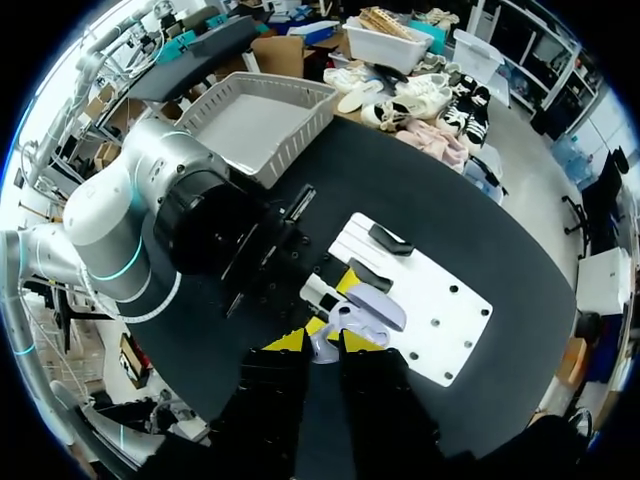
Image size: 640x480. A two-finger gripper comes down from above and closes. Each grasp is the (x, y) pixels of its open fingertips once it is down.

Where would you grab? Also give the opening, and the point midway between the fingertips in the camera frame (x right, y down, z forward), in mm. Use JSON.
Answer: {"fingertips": [[380, 255], [395, 232]], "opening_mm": 43, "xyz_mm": [95, -10, 305]}

